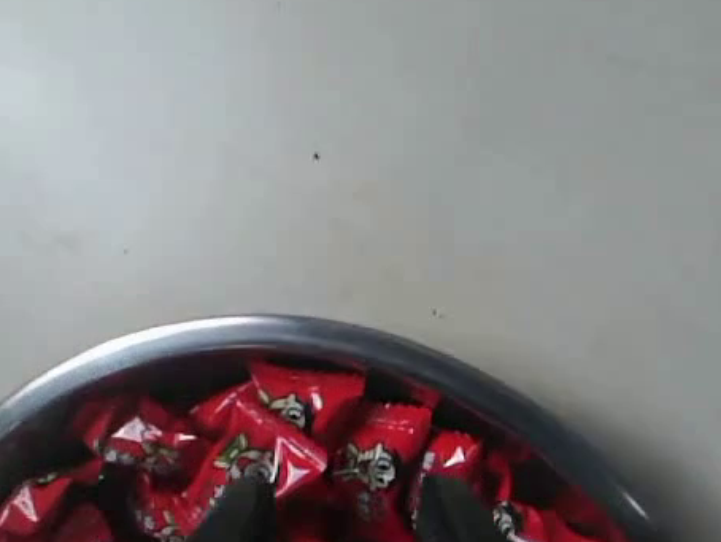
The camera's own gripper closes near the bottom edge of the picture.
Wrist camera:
<question>Tell me whether the bowl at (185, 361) is left or right of the end effector.</question>
<answer>Left</answer>
<question>how far in front of the tool tip is the bowl, along the approach
No need to be exact.</question>
<answer>8 centimeters</answer>
